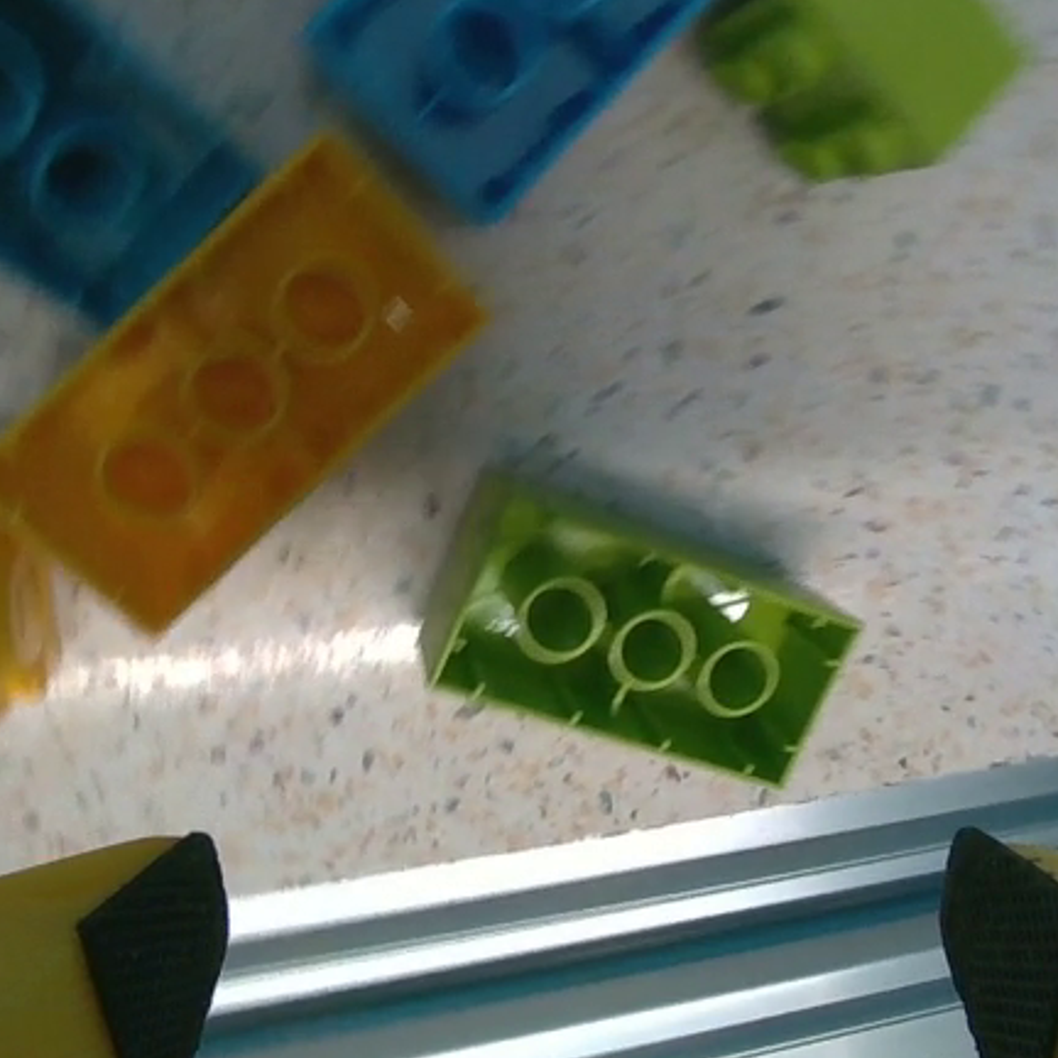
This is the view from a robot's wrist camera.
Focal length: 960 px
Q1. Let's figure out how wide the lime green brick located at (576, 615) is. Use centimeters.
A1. 3.3 cm

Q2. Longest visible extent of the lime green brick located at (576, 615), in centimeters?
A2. 6.5 cm

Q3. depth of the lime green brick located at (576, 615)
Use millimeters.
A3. 147 mm

